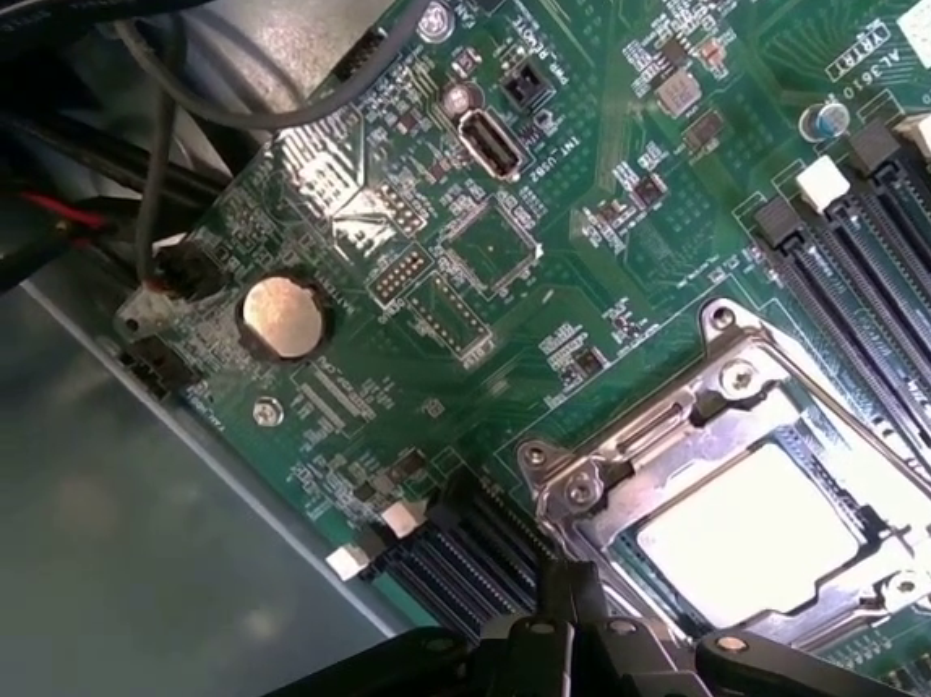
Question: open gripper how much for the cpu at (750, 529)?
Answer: 4 centimetres.

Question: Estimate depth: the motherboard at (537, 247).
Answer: 14 centimetres.

